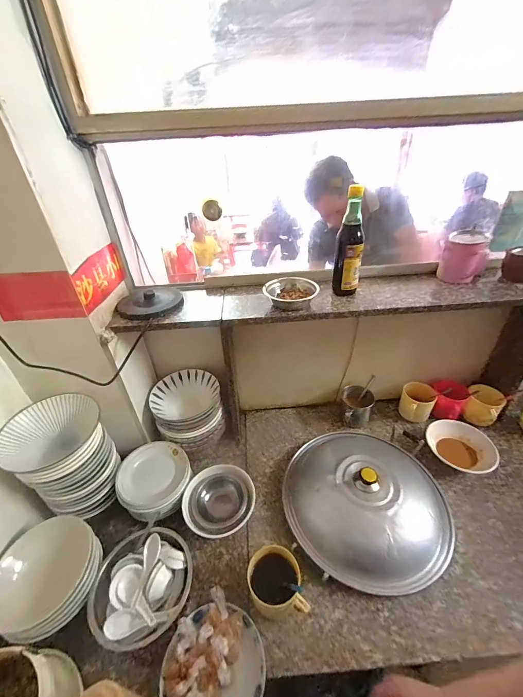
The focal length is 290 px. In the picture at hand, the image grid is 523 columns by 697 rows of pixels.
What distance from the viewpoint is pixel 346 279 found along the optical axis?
2.291ft

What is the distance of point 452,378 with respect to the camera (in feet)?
3.302

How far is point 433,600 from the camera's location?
593 mm

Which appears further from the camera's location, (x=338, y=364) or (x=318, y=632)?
(x=338, y=364)

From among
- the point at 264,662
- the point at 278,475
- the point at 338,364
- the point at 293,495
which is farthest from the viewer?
the point at 338,364

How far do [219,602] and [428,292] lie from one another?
82.0 centimetres

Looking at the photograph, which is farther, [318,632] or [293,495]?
[293,495]

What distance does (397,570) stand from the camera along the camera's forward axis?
1.984ft

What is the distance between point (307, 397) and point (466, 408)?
507 millimetres

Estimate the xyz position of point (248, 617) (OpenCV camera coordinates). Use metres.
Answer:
(-0.025, 0.520, 0.568)

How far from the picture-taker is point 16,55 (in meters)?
0.456

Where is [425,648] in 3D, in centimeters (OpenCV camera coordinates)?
(30.3, 55.3, 54.2)

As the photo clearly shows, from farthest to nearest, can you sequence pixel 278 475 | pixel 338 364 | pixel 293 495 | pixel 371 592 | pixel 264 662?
pixel 338 364, pixel 278 475, pixel 293 495, pixel 371 592, pixel 264 662

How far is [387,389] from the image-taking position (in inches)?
38.06

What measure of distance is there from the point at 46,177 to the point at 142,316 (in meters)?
0.296

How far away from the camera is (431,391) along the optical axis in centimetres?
91.1

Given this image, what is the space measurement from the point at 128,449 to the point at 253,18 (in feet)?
3.255

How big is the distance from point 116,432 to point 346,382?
0.696 m

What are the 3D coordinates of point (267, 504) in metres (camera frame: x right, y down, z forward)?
(0.017, 0.405, 0.761)

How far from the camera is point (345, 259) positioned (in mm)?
682

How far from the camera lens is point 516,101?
588 millimetres

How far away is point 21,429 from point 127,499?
0.285 meters
